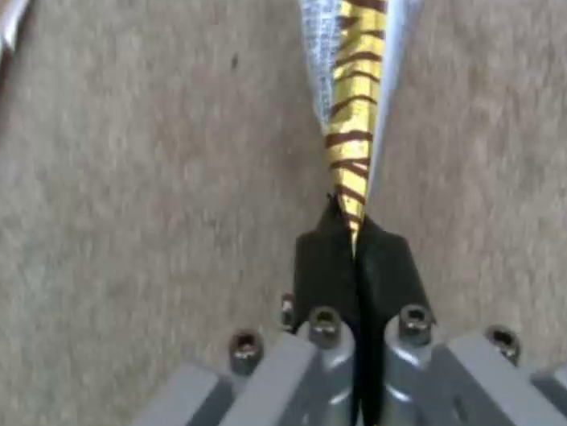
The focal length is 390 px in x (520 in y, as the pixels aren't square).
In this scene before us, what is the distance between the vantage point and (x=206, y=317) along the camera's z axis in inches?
5.73

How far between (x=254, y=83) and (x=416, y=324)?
0.104 metres

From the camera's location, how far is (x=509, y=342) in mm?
86

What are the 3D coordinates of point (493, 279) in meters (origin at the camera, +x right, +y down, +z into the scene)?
(0.082, 0.020, 0.146)

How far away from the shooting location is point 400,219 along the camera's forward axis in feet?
0.497

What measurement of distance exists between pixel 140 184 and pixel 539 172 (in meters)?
0.161

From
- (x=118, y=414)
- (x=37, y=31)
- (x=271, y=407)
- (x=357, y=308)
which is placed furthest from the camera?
(x=37, y=31)

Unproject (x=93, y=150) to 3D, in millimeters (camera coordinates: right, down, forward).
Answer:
(-74, -18, 158)

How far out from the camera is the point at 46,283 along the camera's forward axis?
0.149 metres

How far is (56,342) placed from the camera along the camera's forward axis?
0.145 m

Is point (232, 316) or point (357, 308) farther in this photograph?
point (232, 316)

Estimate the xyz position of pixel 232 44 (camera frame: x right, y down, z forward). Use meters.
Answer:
(-0.021, -0.053, 0.166)

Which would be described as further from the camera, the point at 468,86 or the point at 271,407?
the point at 468,86

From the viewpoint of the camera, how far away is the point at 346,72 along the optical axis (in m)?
0.133

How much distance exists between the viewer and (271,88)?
16.2 centimetres

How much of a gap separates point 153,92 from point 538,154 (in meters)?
0.160

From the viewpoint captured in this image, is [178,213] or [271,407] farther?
[178,213]

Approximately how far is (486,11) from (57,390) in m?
0.207

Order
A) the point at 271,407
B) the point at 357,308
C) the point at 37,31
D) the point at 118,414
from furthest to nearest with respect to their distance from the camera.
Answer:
the point at 37,31 → the point at 118,414 → the point at 357,308 → the point at 271,407

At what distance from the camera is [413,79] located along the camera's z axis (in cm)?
16.3

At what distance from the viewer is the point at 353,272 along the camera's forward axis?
11.0cm

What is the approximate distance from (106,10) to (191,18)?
0.036 m

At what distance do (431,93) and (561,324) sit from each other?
0.085m
